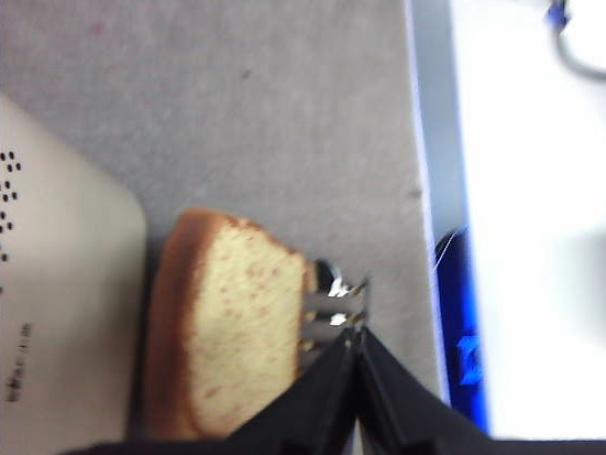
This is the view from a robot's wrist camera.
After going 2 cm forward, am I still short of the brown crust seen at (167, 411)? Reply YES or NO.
YES
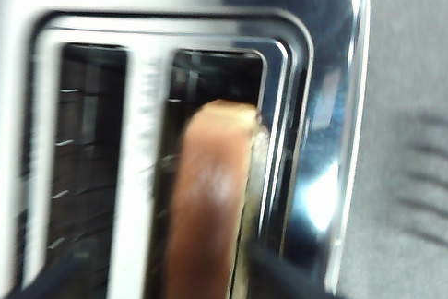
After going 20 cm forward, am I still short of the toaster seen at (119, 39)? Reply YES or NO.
NO
